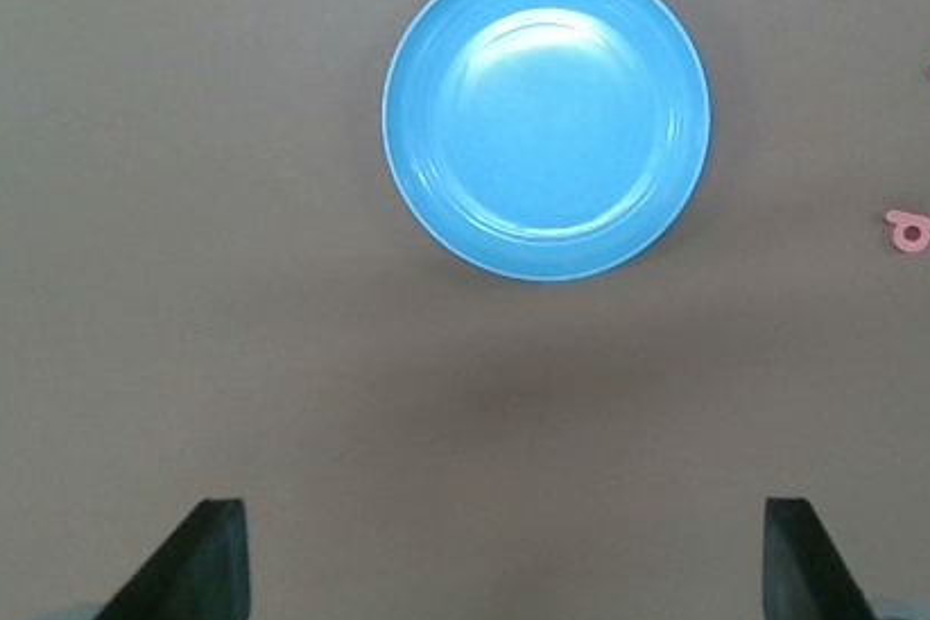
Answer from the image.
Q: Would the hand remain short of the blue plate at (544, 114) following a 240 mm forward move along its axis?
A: Yes
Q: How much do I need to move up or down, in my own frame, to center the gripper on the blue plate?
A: Up 73 mm
